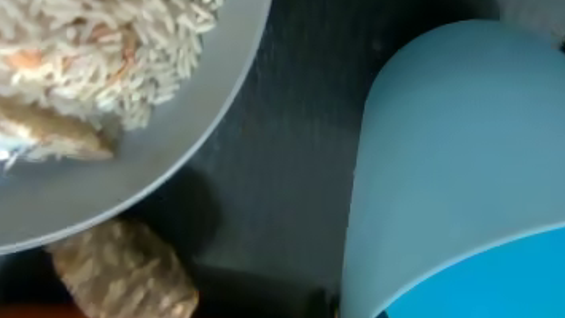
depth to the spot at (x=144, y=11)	13cm
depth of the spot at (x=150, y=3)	12cm
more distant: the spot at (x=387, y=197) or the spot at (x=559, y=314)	the spot at (x=559, y=314)
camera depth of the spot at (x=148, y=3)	12cm
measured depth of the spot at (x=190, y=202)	17cm
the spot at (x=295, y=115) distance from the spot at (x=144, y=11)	5cm
